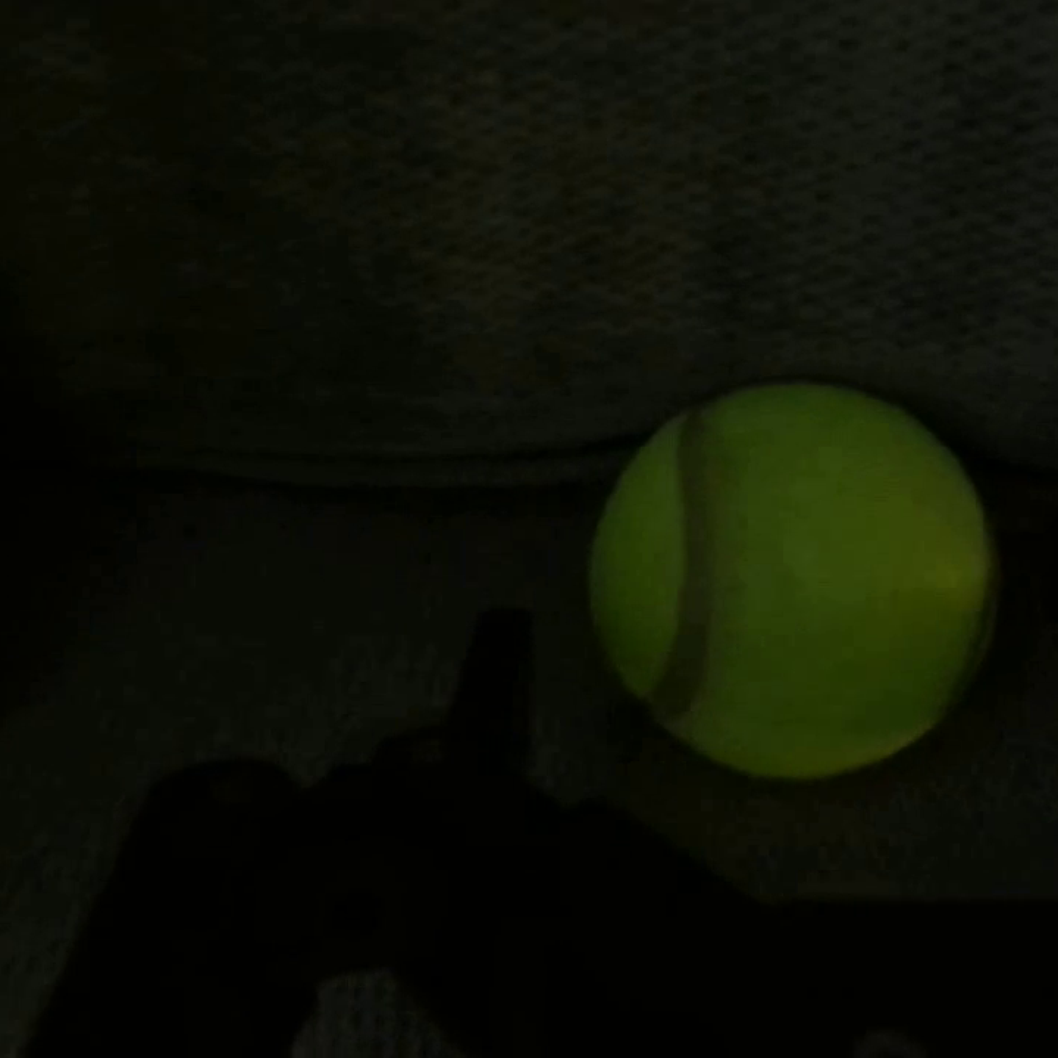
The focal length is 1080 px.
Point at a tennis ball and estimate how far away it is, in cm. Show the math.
Location: (792, 578)
Opposite edges: (598, 634), (986, 527)
Apparent size = √((986 − 598)² + (634 − 527)²) = 402 px
Actual size ≈ 5.8 cm
Distance = focal length × actual size / apparent size = 1080 × 5.8 / 402 = 15.6 cm
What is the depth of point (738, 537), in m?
0.147
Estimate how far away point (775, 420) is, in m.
0.154
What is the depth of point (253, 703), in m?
0.181
